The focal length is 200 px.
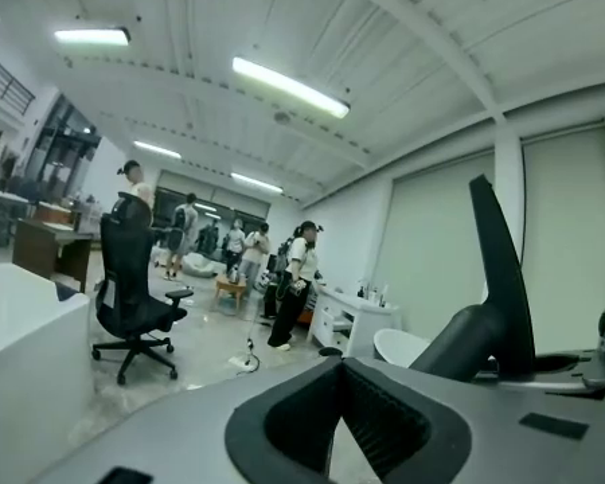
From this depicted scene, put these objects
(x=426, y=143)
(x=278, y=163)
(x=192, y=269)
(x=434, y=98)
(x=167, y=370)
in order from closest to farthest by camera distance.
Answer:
1. (x=167, y=370)
2. (x=434, y=98)
3. (x=426, y=143)
4. (x=278, y=163)
5. (x=192, y=269)

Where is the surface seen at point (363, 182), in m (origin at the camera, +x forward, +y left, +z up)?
(3.427, -1.056, 1.077)

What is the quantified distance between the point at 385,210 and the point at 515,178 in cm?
178.7

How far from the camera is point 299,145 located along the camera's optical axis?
346.6 centimetres

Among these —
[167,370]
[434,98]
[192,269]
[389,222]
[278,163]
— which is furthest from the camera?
[192,269]

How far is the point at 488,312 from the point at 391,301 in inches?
94.67

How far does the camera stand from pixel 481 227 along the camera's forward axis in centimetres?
12.7

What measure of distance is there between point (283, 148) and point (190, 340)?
337.8 centimetres

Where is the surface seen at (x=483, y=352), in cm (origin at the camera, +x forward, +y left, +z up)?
(8.5, -11.0, -6.9)

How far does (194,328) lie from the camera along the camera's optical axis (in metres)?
2.115

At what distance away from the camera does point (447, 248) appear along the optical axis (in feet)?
5.660

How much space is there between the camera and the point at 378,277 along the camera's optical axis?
2566 mm

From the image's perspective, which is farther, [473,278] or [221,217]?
[221,217]

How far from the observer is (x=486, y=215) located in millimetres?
126

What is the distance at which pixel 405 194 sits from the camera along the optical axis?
2556mm

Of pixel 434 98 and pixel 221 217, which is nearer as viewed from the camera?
pixel 434 98

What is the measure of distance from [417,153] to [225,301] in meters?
3.826

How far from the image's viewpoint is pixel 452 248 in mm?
1670

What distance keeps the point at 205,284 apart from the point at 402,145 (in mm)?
4577

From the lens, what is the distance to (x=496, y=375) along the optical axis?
84 millimetres

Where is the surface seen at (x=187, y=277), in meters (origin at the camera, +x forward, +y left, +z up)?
(4.434, 2.642, -0.773)

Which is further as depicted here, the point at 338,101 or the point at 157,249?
the point at 157,249

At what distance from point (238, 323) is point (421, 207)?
111.65 inches
